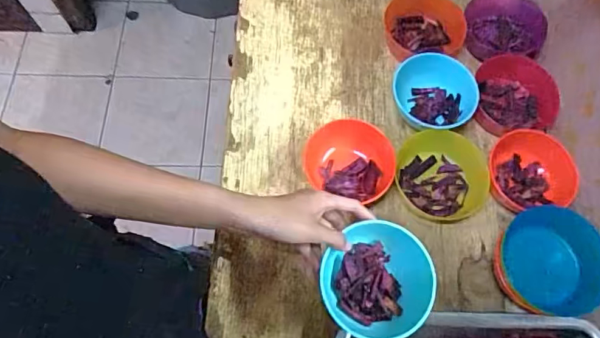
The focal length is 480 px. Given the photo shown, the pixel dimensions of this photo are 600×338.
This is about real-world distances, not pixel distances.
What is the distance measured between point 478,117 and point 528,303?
24.6cm

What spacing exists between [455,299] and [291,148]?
0.271 m

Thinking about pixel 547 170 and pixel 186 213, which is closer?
pixel 186 213

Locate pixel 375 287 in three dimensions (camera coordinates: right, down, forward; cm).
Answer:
(7.9, 12.1, 49.5)

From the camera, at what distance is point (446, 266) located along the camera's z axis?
57.1 centimetres

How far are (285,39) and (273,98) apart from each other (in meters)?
0.099

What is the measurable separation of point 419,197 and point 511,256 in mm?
127

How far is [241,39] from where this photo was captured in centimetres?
69.0

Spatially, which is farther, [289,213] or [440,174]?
[440,174]

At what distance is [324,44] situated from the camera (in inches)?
27.05

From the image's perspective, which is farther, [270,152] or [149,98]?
[149,98]

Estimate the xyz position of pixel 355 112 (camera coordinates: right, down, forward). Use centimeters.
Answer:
(7.8, -7.9, 65.7)

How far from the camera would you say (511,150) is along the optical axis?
0.618 metres

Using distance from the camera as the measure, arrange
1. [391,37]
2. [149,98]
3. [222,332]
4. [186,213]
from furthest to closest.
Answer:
[149,98]
[391,37]
[222,332]
[186,213]

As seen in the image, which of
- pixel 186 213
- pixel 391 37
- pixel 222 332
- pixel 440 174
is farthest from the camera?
pixel 391 37

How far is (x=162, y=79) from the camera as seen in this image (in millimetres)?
1472

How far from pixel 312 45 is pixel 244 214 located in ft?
1.118

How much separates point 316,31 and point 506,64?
273mm

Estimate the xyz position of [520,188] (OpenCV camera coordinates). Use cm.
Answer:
(28.3, 2.5, 60.0)

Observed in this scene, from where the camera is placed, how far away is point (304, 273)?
0.572 metres

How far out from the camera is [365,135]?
0.598 metres

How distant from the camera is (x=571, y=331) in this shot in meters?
0.518

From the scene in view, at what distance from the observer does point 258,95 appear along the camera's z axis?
2.165 ft
